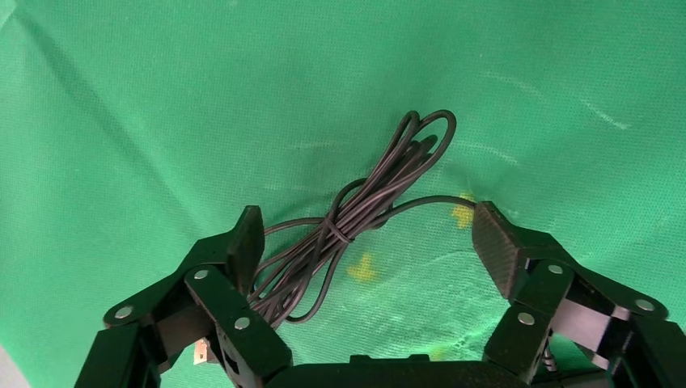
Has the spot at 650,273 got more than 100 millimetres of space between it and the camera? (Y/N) Y
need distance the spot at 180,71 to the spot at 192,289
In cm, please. Roughly 11.2 centimetres
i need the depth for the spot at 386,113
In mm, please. Roughly 152 millimetres
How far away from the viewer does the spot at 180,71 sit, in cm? Roughly 16.2 centimetres
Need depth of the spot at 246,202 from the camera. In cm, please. Roughly 16.6 centimetres
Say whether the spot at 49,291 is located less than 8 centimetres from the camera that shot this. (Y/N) N
